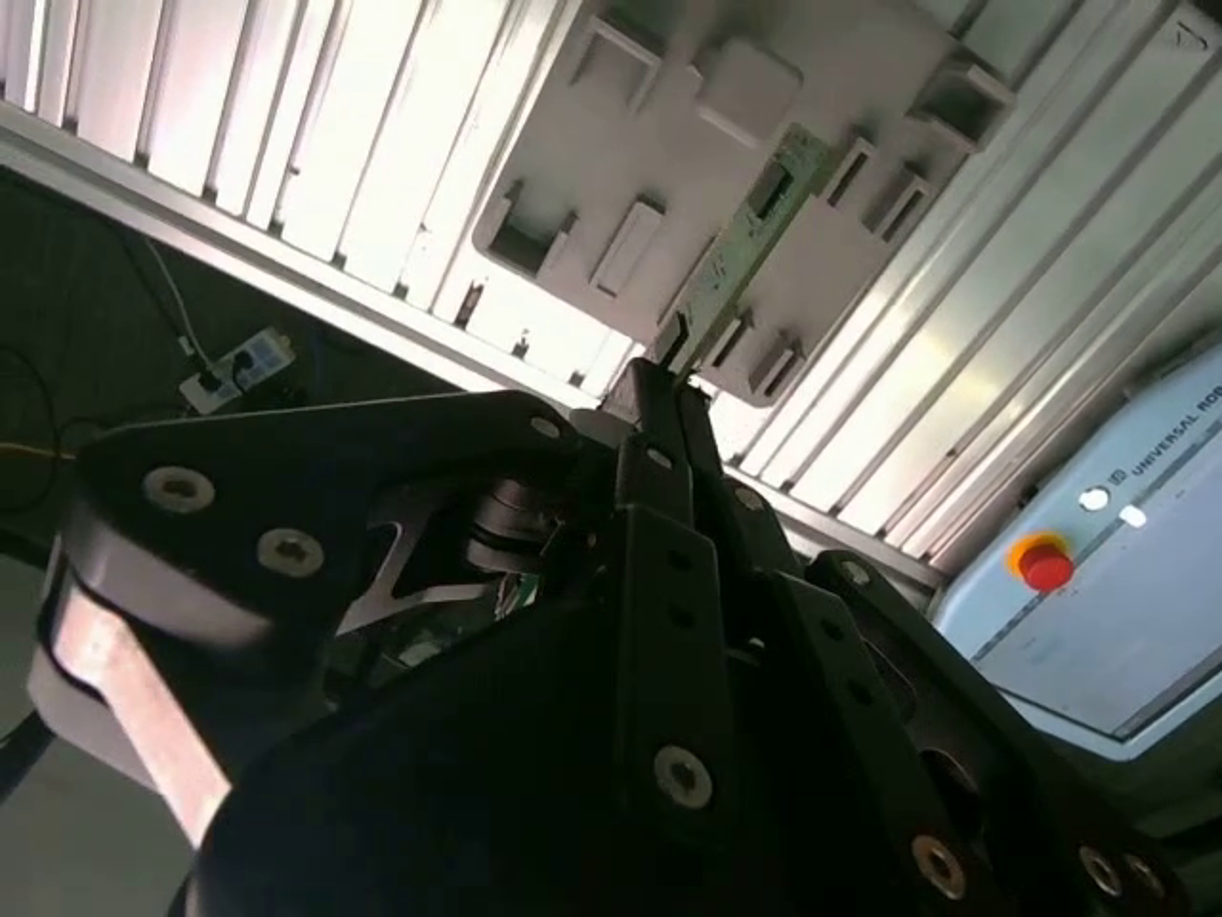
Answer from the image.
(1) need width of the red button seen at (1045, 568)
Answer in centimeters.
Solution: Roughly 3.1 cm.
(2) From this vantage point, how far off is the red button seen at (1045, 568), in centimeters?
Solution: It's 46.0 cm away.
